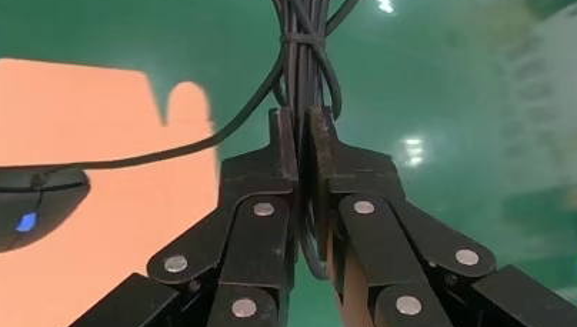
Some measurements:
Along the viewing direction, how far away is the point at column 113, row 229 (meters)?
about 0.499 meters
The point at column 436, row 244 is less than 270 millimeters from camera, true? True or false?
true
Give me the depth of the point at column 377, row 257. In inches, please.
about 4.0 inches
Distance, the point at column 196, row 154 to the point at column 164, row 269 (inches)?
about 19.2 inches
